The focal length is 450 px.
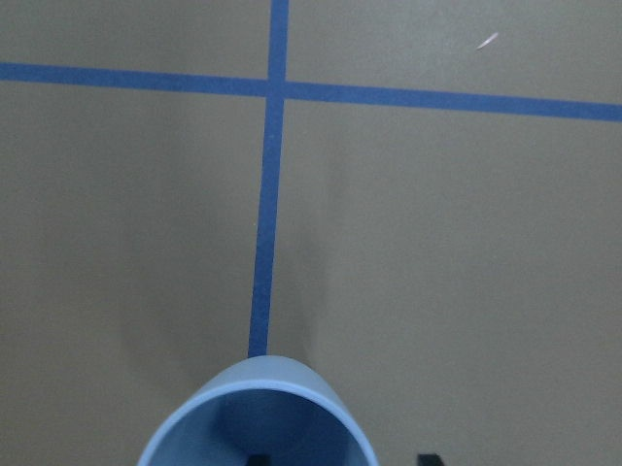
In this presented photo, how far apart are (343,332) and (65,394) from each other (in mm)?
163

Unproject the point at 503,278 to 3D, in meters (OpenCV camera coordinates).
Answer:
(0.115, 0.025, 0.269)

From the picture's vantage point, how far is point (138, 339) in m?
0.260

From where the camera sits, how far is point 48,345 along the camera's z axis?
0.257 meters

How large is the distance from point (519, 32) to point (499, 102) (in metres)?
0.046

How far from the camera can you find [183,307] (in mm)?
261

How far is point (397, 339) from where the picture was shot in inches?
10.45

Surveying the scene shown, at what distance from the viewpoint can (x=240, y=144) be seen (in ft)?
0.876

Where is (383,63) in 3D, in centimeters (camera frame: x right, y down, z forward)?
(4.3, -10.2, 26.8)

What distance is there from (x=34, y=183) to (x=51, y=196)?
0.012 meters

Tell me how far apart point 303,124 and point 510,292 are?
0.158 metres

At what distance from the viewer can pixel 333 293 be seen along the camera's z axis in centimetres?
26.4

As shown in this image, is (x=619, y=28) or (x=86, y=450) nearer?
(x=86, y=450)

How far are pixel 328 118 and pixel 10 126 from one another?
0.185 meters

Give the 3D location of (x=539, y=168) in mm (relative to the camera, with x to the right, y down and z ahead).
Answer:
(138, -41, 272)

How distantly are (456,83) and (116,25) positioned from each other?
203 mm

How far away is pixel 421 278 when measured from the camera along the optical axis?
267 mm

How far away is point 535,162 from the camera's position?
27.2 centimetres

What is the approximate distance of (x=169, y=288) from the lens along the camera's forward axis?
0.261 m
